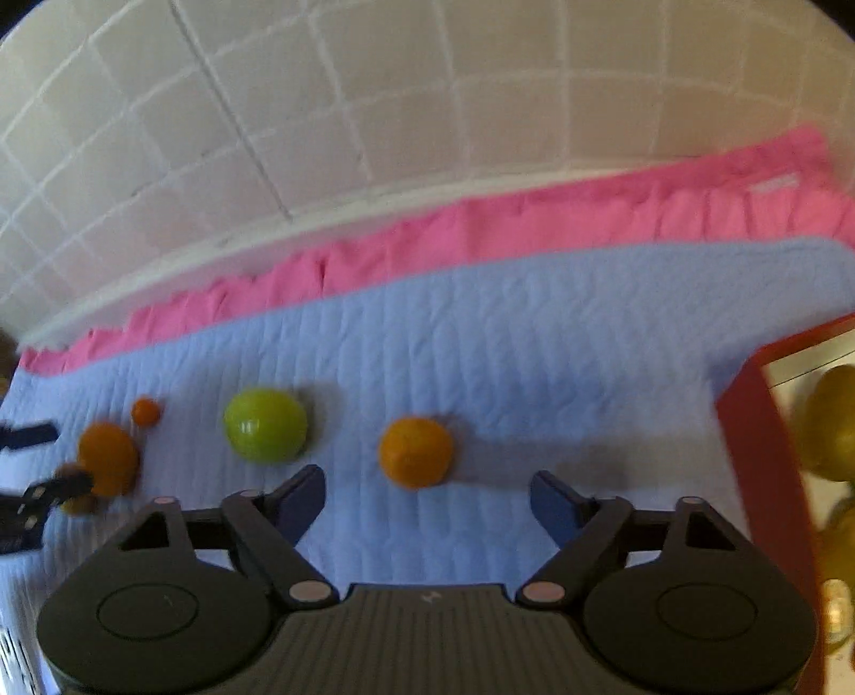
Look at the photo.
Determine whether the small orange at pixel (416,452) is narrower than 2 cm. No.
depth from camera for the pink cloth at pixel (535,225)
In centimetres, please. 26.4 cm.
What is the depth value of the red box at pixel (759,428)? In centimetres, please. 14.0 cm.
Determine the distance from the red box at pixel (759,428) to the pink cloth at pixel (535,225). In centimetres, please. 19.8 cm.
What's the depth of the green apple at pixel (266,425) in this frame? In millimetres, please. 202 mm.
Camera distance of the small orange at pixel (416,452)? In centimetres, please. 19.1 cm.
